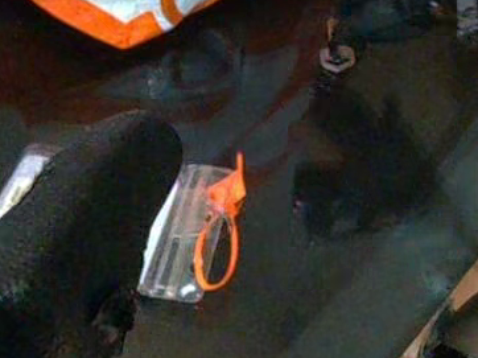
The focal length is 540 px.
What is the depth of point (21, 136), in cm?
25.5
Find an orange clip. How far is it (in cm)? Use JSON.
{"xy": [227, 194], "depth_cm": 24.1}
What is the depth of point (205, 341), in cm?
21.5
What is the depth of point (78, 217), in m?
0.068
